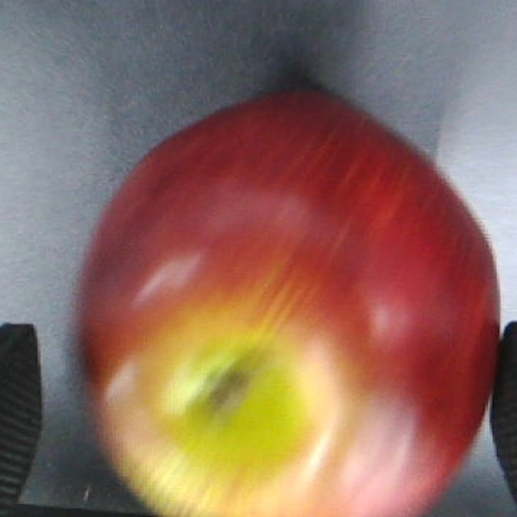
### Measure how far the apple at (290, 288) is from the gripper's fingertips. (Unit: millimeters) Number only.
27

